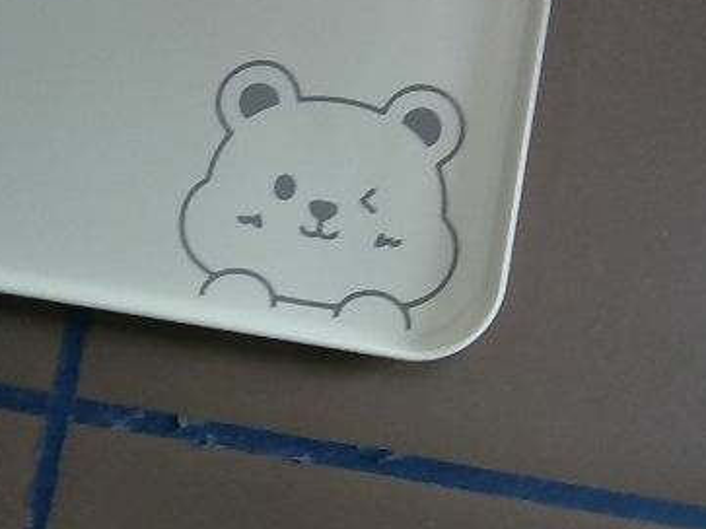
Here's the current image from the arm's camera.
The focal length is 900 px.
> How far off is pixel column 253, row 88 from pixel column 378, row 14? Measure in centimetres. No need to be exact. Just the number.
6
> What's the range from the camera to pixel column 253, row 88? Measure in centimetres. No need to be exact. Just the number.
37
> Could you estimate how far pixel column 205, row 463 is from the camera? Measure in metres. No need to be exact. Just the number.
0.36
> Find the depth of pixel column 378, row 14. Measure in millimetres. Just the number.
373
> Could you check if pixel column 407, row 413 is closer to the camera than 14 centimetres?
no
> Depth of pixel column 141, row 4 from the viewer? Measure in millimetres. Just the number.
370
